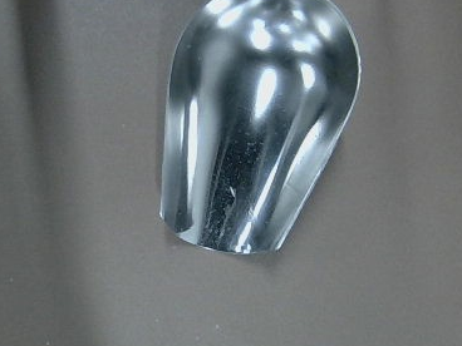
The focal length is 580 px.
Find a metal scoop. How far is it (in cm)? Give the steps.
Position in the image: (268, 62)
Edges: (174, 60), (349, 110)
Span in pixels = √((349 − 174)² + (110 − 60)²) = 182 px
Real span ≈ 9.6 cm
Distance = focal length × real span ÷ span in pixels = 580 × 9.6 ÷ 182 = 30.6 cm
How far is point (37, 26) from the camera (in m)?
0.34
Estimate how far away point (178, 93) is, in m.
0.32
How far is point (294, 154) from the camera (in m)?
0.32
